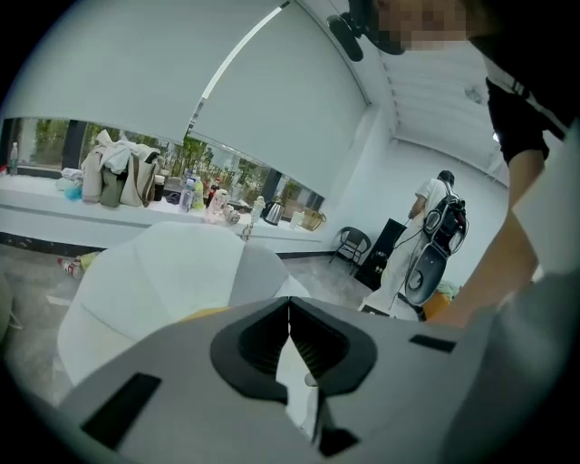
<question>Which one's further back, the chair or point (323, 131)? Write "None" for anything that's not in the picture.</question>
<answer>The chair.</answer>
